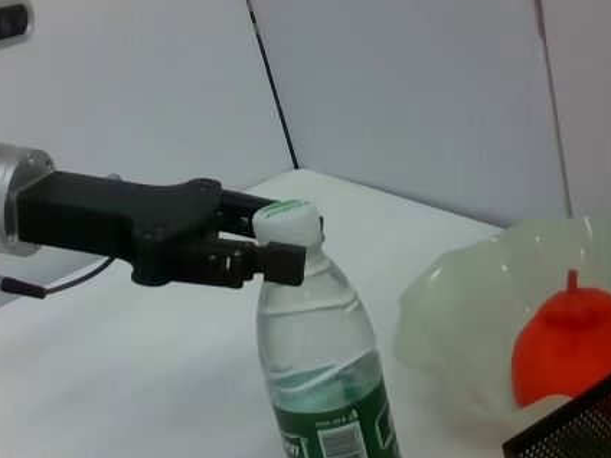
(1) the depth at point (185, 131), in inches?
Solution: ~37.3 inches
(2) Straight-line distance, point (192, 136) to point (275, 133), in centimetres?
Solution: ~10.4 centimetres
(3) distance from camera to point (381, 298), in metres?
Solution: ~0.689 metres
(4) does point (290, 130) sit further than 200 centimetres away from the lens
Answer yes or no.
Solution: no
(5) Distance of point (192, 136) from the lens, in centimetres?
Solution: ~95.3 centimetres
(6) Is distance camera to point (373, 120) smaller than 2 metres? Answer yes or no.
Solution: yes
